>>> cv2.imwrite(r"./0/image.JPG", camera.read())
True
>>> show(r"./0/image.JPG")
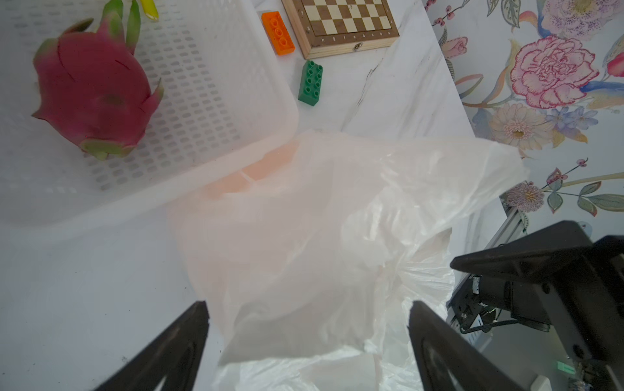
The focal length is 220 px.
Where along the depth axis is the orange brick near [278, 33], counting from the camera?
36.9cm
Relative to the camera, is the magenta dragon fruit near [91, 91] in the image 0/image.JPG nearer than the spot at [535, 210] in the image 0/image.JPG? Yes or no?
yes
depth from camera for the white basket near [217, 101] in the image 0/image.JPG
31.2cm
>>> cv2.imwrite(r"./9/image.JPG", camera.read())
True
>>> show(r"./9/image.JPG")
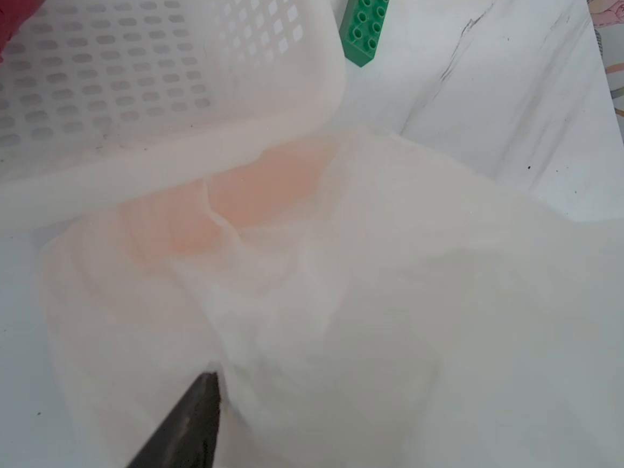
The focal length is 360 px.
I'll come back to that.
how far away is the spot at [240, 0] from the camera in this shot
21.2cm
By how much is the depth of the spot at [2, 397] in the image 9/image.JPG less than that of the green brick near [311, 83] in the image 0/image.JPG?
15.9cm
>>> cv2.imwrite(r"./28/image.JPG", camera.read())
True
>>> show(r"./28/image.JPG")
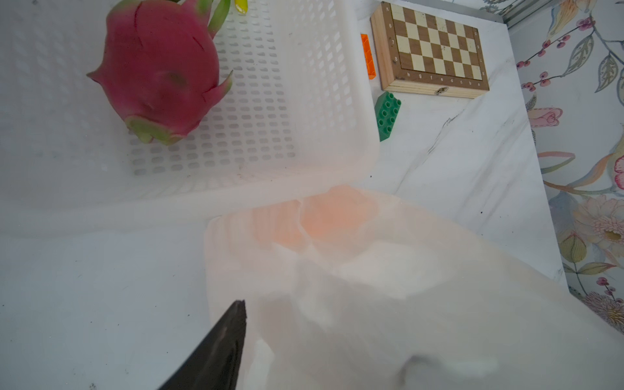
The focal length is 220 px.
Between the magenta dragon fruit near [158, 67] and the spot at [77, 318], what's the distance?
21.3cm
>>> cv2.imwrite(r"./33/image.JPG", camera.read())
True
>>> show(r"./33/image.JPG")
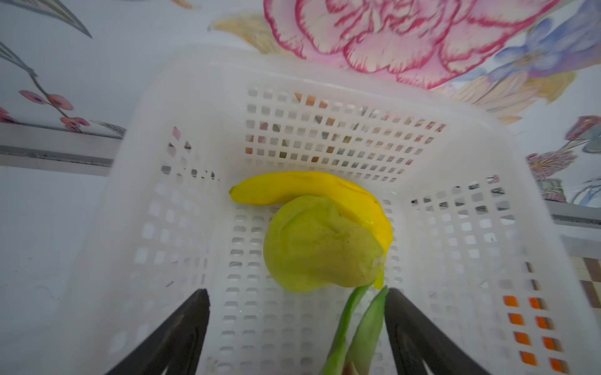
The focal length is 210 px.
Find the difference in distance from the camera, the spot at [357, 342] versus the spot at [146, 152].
4.3cm
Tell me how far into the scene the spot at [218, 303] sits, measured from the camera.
16.9cm
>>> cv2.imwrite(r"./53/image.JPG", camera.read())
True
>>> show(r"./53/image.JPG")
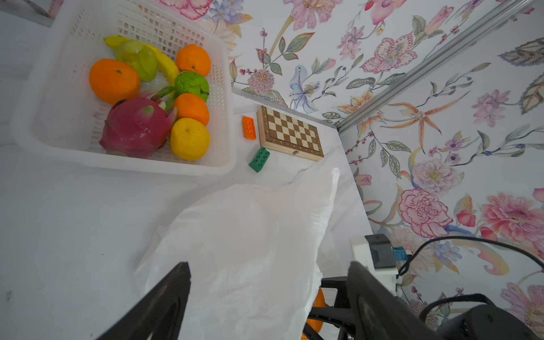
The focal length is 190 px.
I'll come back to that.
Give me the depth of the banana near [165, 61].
42.8cm
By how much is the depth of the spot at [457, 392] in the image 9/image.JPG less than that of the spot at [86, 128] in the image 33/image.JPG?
5.8cm
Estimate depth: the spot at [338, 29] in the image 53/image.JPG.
52.5cm
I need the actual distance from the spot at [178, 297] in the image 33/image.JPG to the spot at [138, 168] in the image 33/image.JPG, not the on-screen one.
7.9cm
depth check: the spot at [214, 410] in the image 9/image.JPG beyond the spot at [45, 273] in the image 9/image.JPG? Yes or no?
no
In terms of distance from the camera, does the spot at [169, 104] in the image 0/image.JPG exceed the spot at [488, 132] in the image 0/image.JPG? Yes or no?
no
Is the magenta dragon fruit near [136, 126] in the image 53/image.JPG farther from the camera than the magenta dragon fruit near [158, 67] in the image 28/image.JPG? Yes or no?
yes
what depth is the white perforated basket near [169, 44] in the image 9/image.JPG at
23.7cm
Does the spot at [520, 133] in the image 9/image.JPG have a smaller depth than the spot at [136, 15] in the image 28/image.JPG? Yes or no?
no
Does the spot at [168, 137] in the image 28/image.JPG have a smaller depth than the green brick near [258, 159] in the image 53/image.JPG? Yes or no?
yes
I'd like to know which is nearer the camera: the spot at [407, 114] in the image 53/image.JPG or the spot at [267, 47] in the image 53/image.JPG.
the spot at [267, 47] in the image 53/image.JPG
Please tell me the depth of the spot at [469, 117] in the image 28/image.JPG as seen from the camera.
43.7cm
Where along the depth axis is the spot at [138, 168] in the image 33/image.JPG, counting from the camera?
9.7cm
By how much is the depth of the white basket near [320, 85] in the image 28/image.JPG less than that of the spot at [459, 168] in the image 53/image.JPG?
34.2cm
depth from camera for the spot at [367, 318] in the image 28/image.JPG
27.7cm
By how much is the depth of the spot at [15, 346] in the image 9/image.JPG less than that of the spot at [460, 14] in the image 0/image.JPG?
38.2cm
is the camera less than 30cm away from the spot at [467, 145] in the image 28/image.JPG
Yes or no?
no
